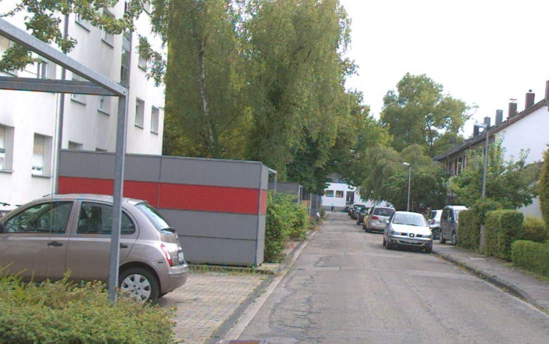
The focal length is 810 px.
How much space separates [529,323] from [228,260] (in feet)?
27.2

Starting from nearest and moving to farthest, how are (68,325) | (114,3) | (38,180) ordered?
(68,325)
(114,3)
(38,180)

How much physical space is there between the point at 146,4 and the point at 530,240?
16598mm

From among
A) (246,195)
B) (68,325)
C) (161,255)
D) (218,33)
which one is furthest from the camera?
(218,33)

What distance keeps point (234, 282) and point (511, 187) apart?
1866 centimetres

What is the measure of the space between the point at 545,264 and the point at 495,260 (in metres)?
5.05

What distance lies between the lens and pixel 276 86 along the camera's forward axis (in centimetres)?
3436

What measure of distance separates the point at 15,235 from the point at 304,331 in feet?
14.9

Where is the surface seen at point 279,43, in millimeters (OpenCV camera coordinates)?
(191, -4624, 30970)

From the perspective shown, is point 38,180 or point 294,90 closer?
point 38,180

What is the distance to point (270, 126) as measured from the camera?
34.2 meters

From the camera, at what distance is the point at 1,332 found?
542cm

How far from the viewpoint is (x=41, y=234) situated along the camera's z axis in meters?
11.7

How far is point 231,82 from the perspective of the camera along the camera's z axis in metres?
32.3

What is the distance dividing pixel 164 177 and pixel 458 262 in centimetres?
1043

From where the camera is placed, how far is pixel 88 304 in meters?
5.98

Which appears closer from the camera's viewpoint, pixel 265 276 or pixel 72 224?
pixel 72 224

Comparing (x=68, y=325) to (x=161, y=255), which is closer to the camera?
(x=68, y=325)

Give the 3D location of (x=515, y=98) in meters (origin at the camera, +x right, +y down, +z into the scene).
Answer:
(18.60, -5.39, 61.11)

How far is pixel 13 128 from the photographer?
84.9 ft

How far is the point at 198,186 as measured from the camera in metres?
18.3

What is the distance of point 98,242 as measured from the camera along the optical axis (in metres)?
11.6

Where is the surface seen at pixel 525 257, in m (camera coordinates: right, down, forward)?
(6.89, 2.23, 21.59)
